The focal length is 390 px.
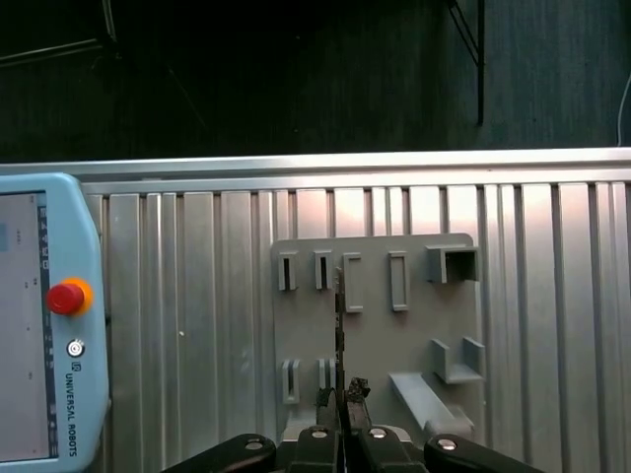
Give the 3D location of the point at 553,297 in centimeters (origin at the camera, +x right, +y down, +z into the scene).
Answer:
(25.1, 5.8, 40.6)

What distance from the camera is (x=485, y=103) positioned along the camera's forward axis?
4.111 feet

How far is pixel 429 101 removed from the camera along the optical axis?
125.0 cm

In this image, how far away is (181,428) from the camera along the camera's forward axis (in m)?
0.405

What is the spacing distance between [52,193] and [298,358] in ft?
0.958

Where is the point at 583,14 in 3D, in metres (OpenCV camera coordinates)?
(0.889, -0.752, 1.278)

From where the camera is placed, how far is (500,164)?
0.411 m

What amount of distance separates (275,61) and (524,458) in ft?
4.033

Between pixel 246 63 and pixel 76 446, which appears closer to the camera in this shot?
pixel 76 446

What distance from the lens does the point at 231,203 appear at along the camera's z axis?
412 mm

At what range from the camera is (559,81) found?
4.138 ft

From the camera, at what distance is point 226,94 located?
125.6cm

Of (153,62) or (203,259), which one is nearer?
(203,259)

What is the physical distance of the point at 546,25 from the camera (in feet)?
4.177

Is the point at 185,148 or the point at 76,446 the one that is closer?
the point at 76,446

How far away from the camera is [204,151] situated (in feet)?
4.092

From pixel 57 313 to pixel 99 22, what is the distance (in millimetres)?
1069

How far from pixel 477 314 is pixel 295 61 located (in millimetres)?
1105

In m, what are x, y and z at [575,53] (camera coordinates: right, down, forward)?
(0.858, -0.618, 1.269)

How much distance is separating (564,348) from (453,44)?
3.793ft

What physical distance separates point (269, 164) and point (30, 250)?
251 millimetres
